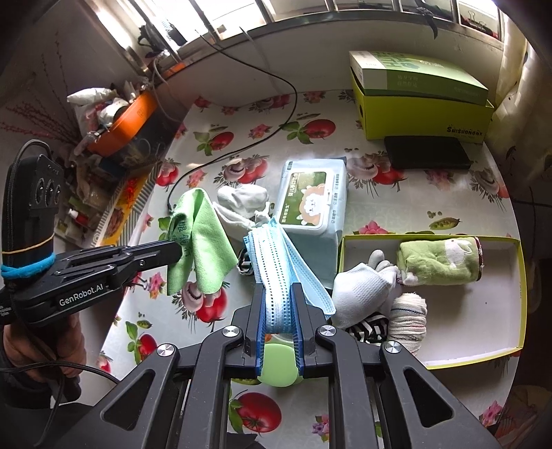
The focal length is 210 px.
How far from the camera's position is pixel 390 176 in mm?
295

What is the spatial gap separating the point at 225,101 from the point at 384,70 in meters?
0.46

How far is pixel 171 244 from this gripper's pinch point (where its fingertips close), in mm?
100

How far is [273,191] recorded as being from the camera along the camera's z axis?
0.36 m

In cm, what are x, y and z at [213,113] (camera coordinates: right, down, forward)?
(-18.2, -35.2, 52.8)

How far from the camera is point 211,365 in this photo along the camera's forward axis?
0.06m

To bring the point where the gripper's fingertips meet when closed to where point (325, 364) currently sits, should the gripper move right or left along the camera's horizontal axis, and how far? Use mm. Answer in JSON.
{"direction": "right", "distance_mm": 17}

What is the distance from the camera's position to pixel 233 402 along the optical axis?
230 mm

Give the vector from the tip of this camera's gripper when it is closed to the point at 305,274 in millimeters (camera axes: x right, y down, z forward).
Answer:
(18, -11, 7)

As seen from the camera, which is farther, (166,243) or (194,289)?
(194,289)

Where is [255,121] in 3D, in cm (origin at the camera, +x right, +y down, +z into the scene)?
(-5.2, -28.9, 48.4)

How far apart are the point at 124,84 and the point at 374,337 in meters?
0.85

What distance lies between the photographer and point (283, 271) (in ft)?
0.41

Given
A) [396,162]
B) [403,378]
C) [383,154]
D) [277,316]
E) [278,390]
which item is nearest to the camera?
[403,378]

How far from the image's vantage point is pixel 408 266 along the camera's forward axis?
0.640ft

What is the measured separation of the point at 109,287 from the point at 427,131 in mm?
480

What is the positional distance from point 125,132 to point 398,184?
0.67 meters

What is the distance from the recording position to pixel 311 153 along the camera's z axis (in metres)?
0.37

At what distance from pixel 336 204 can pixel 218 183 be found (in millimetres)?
271

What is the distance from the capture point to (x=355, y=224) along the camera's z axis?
11.23 inches

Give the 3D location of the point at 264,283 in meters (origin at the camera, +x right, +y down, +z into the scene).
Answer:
(-0.007, 0.028, 0.120)

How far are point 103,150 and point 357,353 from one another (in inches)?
31.37

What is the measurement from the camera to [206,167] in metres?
0.46

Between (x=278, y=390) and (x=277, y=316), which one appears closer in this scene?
(x=277, y=316)

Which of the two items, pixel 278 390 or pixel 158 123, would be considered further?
pixel 158 123

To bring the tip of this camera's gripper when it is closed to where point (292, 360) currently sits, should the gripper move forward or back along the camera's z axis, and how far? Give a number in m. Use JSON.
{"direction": "forward", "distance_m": 0.055}

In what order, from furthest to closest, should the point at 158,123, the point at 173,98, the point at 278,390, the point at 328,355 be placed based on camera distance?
the point at 158,123 → the point at 173,98 → the point at 278,390 → the point at 328,355
